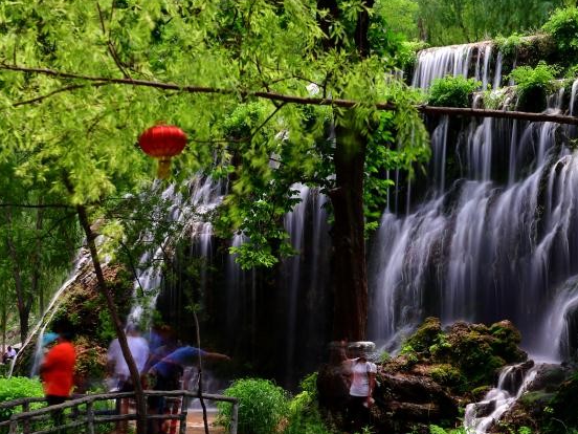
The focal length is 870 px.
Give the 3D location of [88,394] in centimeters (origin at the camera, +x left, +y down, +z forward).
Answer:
(292, 258, 1262)

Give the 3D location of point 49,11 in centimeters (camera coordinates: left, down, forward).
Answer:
(154, -132, 564)

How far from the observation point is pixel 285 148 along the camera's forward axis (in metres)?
7.78

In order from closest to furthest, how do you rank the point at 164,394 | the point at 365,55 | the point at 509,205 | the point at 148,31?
1. the point at 148,31
2. the point at 365,55
3. the point at 164,394
4. the point at 509,205

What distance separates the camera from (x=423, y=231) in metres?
19.1

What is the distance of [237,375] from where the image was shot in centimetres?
2101

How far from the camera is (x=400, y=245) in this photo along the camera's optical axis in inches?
761

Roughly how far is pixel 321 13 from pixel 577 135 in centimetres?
1270

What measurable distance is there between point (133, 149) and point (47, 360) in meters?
5.30

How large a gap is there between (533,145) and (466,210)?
1937mm

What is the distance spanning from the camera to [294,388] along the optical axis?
801 inches

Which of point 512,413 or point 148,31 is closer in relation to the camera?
point 148,31

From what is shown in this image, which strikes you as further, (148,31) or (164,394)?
(164,394)

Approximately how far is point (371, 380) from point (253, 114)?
6705 millimetres

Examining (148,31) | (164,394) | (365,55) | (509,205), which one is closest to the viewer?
(148,31)

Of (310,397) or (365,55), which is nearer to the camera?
(365,55)

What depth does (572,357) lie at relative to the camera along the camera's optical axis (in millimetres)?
13363

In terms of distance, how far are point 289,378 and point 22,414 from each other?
34.4 feet

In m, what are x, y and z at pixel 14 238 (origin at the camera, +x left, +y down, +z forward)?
(4.14, 0.32, 13.10)

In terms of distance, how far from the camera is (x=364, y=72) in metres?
5.84

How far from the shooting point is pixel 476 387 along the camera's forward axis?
1367cm

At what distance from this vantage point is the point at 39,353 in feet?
63.5

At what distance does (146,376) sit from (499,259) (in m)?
7.95
